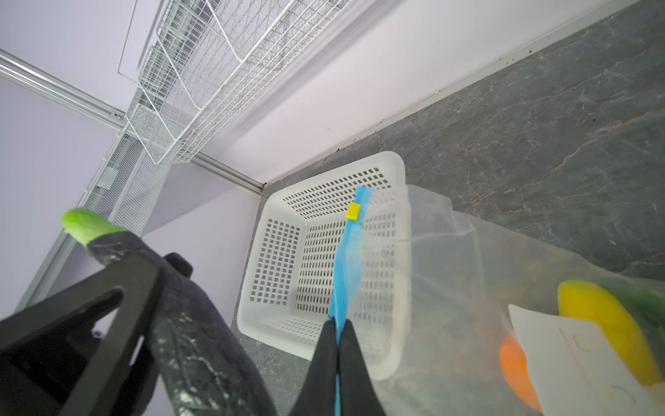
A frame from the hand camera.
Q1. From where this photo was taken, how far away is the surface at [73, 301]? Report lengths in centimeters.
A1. 9.4

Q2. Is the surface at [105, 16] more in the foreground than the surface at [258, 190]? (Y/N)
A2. Y

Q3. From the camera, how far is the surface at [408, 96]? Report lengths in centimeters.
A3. 48.4

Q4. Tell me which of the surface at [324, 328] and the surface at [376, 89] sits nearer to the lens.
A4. surface at [324, 328]

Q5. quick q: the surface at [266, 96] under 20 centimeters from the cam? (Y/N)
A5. N

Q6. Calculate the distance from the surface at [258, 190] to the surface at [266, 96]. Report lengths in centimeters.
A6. 40.5

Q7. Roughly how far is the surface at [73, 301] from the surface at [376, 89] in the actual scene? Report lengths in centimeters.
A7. 49.9

